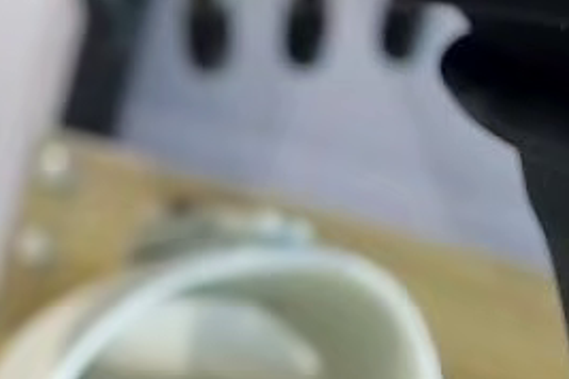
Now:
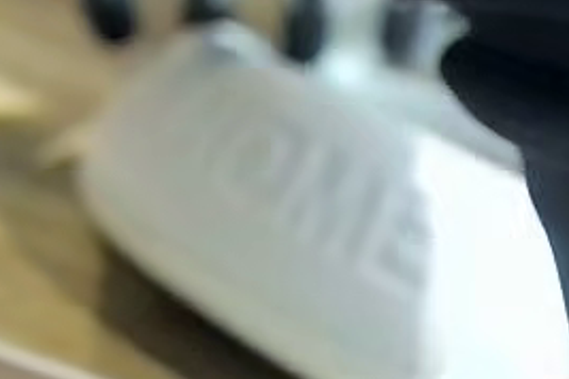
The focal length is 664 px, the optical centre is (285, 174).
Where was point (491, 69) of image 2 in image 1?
on the gripper
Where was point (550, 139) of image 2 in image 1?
on the gripper
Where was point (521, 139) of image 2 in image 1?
on the gripper
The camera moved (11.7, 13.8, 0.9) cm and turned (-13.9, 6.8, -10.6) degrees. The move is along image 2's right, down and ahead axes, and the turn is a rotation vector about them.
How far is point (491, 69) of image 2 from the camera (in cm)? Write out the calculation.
In image 1: it moves with the camera, so can't triangulate
Depth ≈ 7.0 cm
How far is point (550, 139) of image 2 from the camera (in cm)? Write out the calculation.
In image 1: it moves with the camera, so can't triangulate
Depth ≈ 6.5 cm
